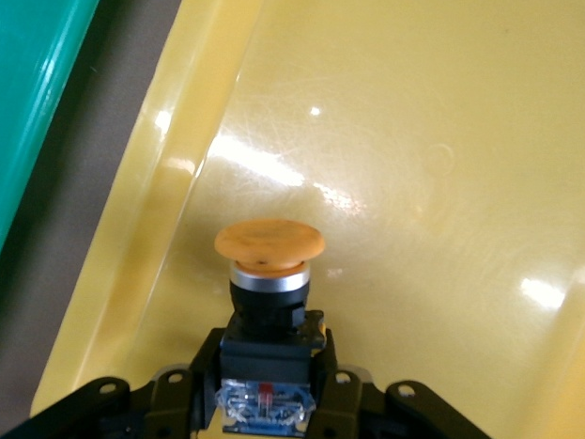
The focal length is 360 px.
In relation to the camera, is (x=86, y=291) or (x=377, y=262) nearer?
(x=86, y=291)

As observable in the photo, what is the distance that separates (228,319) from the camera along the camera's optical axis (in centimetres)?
18.0

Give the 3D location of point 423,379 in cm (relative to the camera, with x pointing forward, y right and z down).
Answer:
(18.8, 6.9, 8.3)

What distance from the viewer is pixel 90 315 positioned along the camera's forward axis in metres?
0.151

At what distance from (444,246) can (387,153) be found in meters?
0.056

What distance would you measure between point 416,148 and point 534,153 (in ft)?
0.205

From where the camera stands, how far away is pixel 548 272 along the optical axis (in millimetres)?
187

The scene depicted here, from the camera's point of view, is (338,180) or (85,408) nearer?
(85,408)

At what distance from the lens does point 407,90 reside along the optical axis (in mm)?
177

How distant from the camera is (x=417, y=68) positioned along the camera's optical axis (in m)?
0.177

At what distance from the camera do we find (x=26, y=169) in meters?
0.150

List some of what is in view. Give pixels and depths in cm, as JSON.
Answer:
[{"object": "yellow-orange button", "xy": [269, 274], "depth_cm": 12.9}]

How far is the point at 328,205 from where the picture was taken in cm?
17.9

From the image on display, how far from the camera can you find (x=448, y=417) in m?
0.097

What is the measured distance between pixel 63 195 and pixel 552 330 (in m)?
0.257

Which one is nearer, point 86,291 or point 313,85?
point 86,291

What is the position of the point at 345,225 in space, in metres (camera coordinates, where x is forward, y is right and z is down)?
(0.180, 0.026, 0.003)
